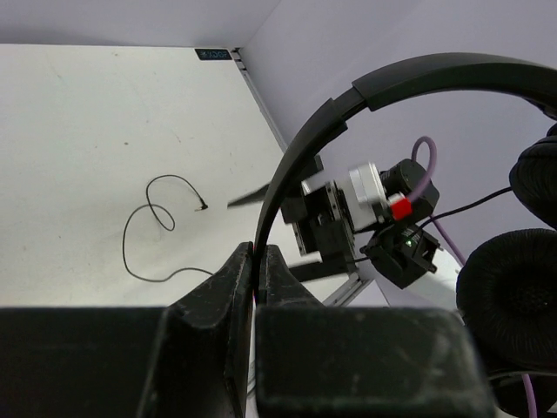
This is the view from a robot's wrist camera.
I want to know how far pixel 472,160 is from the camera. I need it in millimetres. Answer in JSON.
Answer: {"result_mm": 691}
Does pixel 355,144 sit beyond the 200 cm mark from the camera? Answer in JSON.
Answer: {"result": false}
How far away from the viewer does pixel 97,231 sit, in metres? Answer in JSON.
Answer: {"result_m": 0.565}
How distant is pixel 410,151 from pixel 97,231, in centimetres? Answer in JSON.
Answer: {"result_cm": 65.5}
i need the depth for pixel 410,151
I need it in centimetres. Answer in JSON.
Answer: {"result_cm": 76.6}
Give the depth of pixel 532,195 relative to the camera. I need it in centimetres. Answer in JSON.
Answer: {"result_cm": 13.3}
